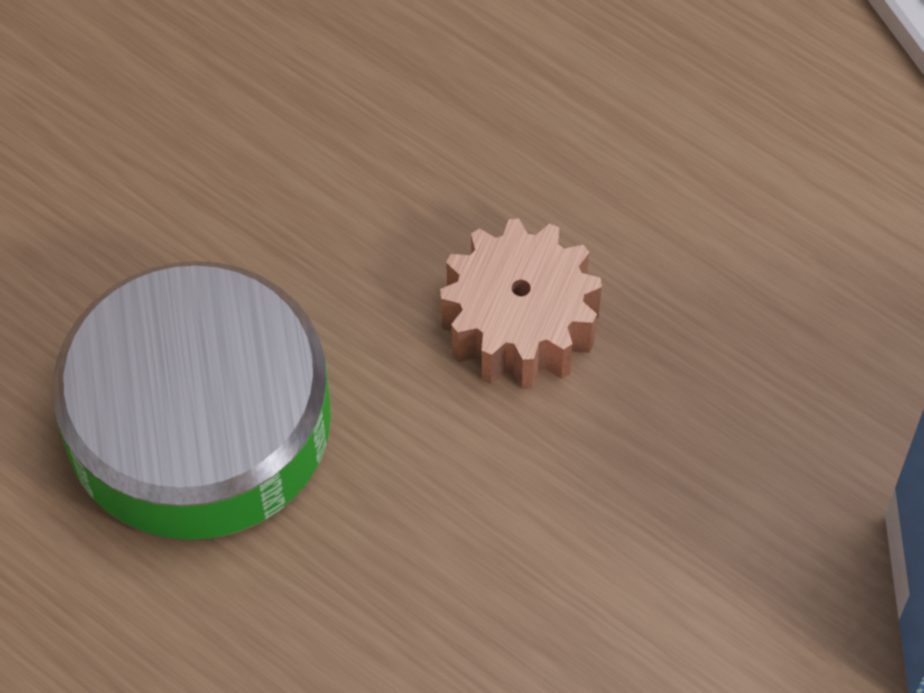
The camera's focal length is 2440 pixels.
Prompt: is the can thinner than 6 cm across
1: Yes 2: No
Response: 2

